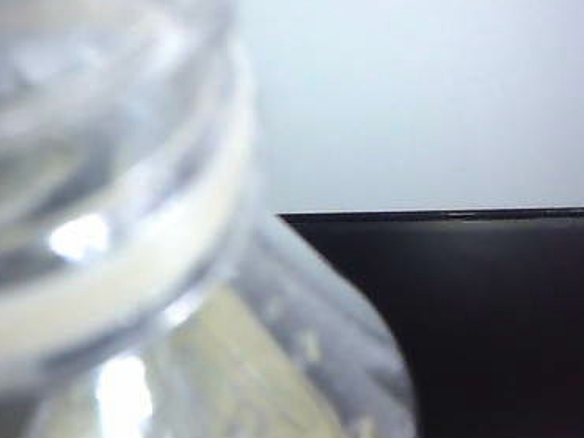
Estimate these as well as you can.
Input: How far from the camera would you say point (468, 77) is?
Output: 0.339 meters.
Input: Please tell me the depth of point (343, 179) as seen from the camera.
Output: 0.331 meters.
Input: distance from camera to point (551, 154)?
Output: 0.334 meters.
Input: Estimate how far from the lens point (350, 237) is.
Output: 0.210 meters.
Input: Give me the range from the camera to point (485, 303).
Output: 0.206 meters.
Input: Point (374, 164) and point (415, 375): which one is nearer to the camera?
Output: Point (415, 375).
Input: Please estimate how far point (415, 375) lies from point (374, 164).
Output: 0.146 meters.
